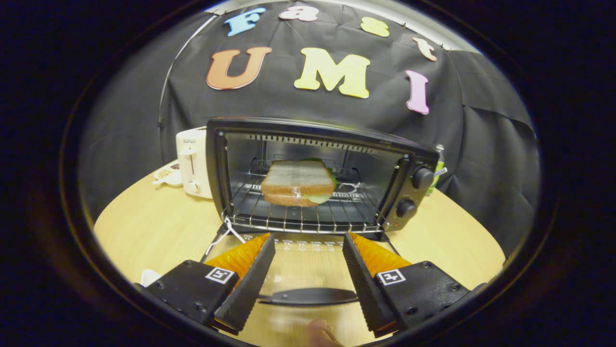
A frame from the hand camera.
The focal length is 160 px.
Q: From the surface at (397,153), how far is the white toaster @ (193,164)? Reply in plain English.
A: approx 337 mm
Q: Out of the surface at (238,148) and the surface at (428,137), which one is the farther away? Reply in plain English.
A: The surface at (428,137), it's more distant.
Q: In this image, is the sandwich @ (297,183) over 500 mm away from the camera? Reply YES or NO.
A: NO.
Q: Taking the surface at (203,152) as the reference, how far behind it is the surface at (408,108) in depth? Reply in plain English.
A: Approximately 349 mm.
